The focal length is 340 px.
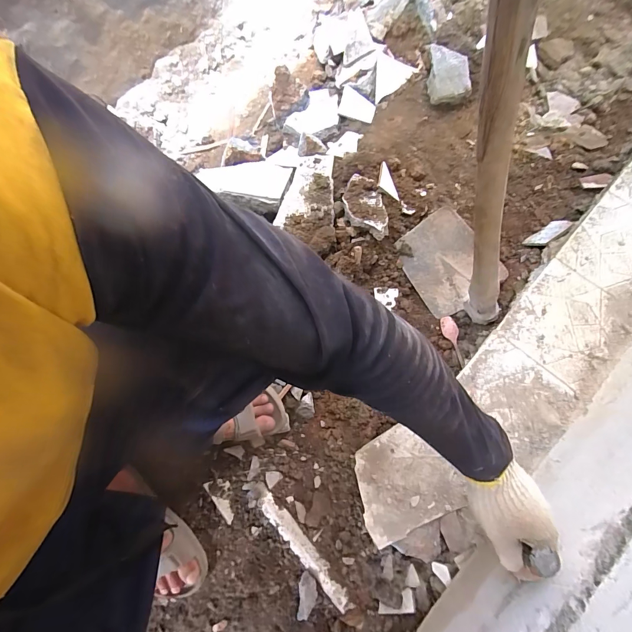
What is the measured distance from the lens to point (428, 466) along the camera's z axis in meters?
0.57

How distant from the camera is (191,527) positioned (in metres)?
0.63

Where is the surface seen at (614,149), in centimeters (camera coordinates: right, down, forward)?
(71.7, -40.0, 81.1)

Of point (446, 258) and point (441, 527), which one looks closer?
point (441, 527)

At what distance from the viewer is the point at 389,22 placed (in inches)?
34.04

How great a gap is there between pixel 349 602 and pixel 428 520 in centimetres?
20.7

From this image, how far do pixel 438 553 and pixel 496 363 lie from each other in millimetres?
334

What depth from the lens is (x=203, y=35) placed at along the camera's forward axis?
3.224 feet

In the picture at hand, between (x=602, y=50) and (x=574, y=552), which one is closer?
(x=574, y=552)

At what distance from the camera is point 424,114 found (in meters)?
0.86

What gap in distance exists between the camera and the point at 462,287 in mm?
724

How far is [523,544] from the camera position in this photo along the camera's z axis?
361 millimetres

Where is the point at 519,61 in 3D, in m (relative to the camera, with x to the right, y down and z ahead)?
(0.155, -0.194, 0.258)

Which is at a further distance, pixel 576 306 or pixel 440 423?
pixel 576 306

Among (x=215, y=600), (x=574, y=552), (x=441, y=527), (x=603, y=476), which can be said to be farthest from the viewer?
(x=215, y=600)

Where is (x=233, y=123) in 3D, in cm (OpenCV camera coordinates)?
(-23.0, -53.5, 93.8)

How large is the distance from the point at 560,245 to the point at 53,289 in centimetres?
81.9

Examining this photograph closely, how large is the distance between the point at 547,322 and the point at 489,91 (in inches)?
18.93

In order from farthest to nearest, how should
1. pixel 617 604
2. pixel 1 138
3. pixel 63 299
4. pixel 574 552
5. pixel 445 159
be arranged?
1. pixel 445 159
2. pixel 574 552
3. pixel 617 604
4. pixel 63 299
5. pixel 1 138

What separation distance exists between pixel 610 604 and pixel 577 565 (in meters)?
0.05

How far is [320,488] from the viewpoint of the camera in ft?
2.17

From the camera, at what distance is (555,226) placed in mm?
754

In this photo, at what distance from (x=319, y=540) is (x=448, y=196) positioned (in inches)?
31.19
